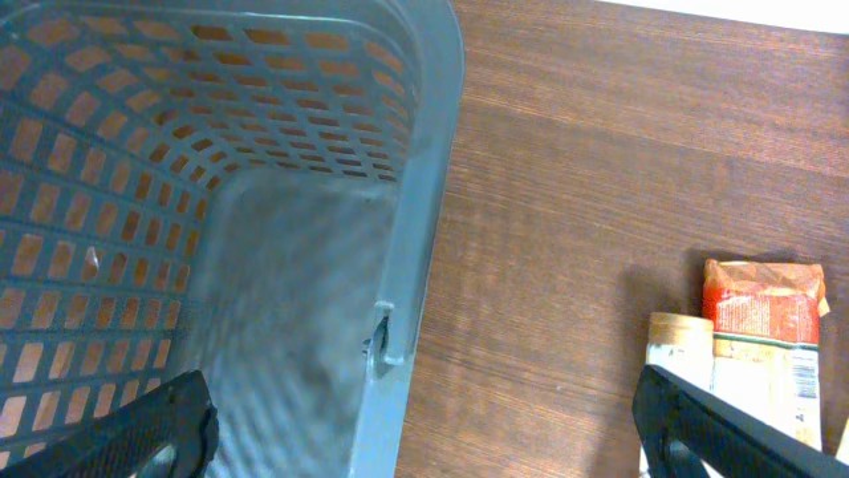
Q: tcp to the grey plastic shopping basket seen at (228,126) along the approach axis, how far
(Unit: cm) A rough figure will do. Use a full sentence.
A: In the pointing direction, the distance still to close between the jaws and the grey plastic shopping basket seen at (228,126) is 29 cm.
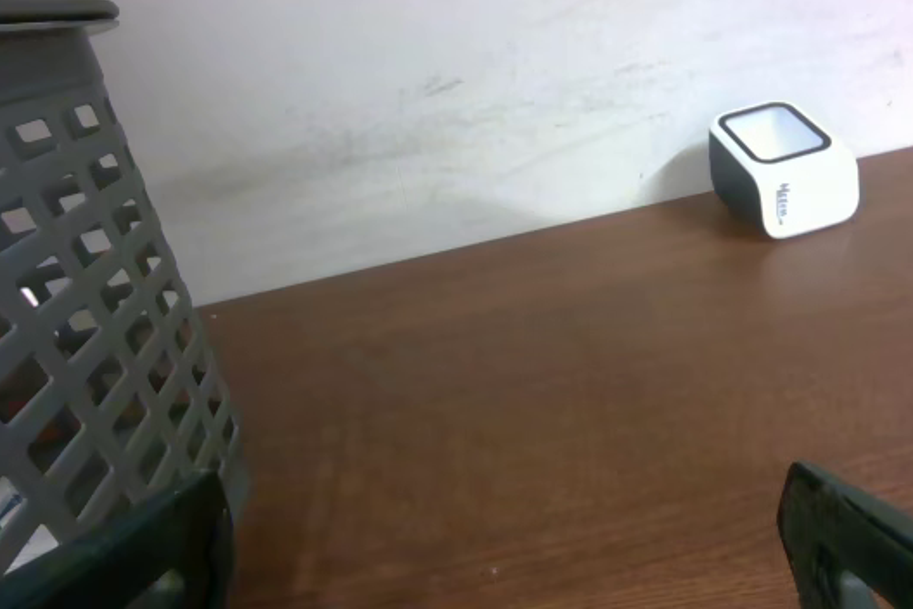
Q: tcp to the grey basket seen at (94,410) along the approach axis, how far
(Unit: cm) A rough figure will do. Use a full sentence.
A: In the pointing direction, the distance still to close between the jaws and the grey basket seen at (94,410) is 9 cm.
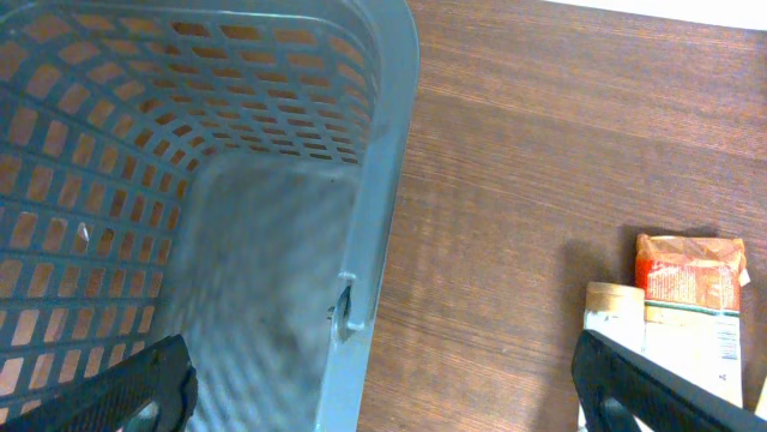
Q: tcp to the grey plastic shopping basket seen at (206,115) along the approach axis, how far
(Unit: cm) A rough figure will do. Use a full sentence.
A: In the pointing direction, the distance still to close between the jaws and the grey plastic shopping basket seen at (206,115) is 29 cm.
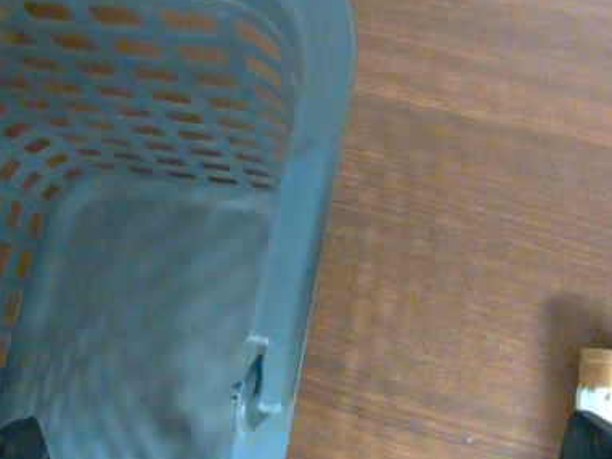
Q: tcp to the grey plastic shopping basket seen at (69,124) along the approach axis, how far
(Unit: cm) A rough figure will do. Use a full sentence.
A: In the pointing direction, the distance still to close between the jaws and the grey plastic shopping basket seen at (69,124) is 29 cm.
